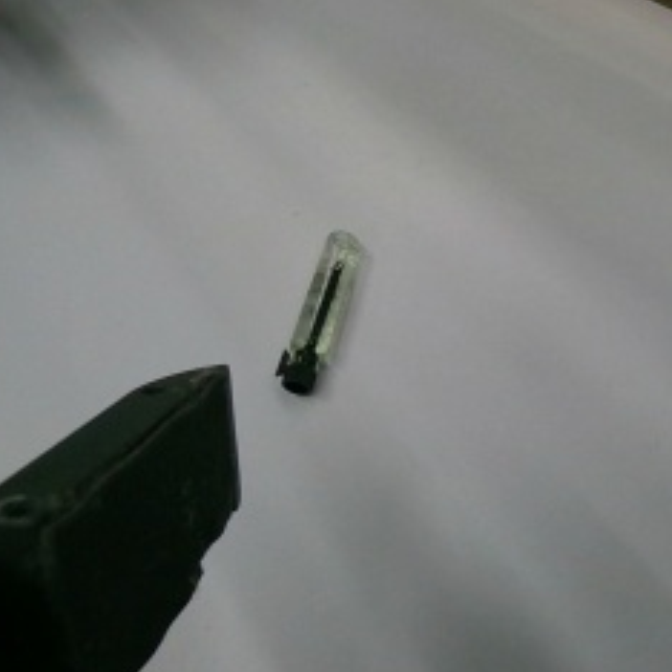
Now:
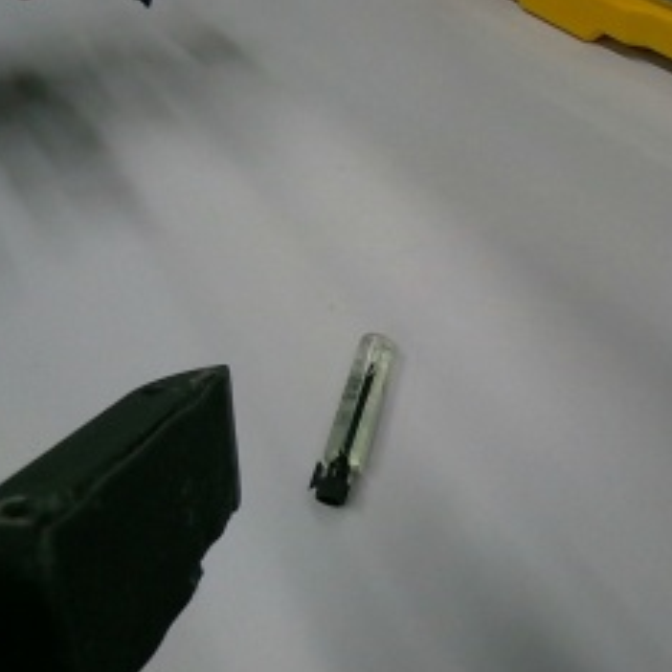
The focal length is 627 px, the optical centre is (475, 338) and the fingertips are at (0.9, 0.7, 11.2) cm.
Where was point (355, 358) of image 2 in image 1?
[321, 255]
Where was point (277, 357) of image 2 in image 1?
[242, 260]
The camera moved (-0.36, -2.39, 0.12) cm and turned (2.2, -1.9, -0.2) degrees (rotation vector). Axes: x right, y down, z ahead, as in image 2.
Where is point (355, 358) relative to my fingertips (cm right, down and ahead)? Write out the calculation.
In image 1: (321, 255)
Lens distortion: small
Without the rotation = (321, 255) rotated by (-2.2, 1.9, 0.2) degrees = (344, 279)
Disparity in y = 279 − 358 = -79 px
Pixels from centre = 279 − 338 = -59 px
Depth = (focal length × move down − pixels from centre × move ahead) / disparity = (627 × (-2.39) − (-59) × 0.12) / (-79) = (-1498.53 − (-7.08)) / (-79) = -1491.45 / (-79) = 18.9 cm
Right of the camera = (x − centre x) × depth / focal length = (355 − 475) × 18.9 / 627 = -3.6 cm
Down from the camera = (y − centre y) × depth / focal length = (358 − 338) × 18.9 / 627 = 0.6 cm
From the fingertips = (right, down, depth) − fingertips = (-3.6, 0.6, 18.9) − (0.9, 0.7, 11.2) = (-4.5, -0.1, 7.7) cm
If I closed now, would that point be between the fingertips? no
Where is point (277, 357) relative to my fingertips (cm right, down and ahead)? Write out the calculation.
In image 1: (242, 260)
Lens distortion: small
Without the rotation = (242, 260) rotated by (-2.2, 1.9, 0.2) degrees = (266, 284)
Disparity in y = 284 − 357 = -73 px
Pixels from centre = 284 − 338 = -54 px
Depth = (focal length × move down − pixels from centre × move ahead) / disparity = (627 × (-2.39) − (-54) × 0.12) / (-73) = (-1498.53 − (-6.48)) / (-73) = -1492.05 / (-73) = 20.4 cm
Right of the camera = (x − centre x) × depth / focal length = (277 − 475) × 20.4 / 627 = -6.4 cm
Down from the camera = (y − centre y) × depth / focal length = (357 − 338) × 20.4 / 627 = 0.6 cm
From the fingertips = (right, down, depth) − fingertips = (-6.4, 0.6, 20.4) − (0.9, 0.7, 11.2) = (-7.3, -0.1, 9.2) cm
If I closed now, would that point be between the fingertips? no
